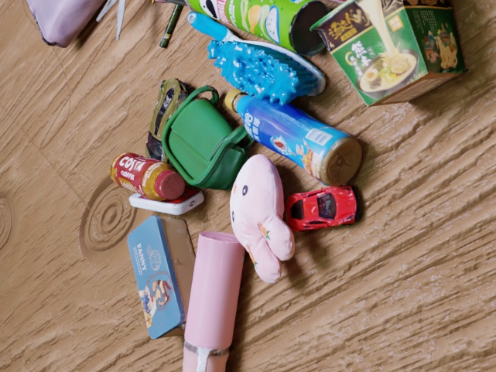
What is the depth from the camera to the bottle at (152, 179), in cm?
106.4
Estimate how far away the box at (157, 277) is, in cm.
105.2
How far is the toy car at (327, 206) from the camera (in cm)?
84.7
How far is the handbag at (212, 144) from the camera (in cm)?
99.9
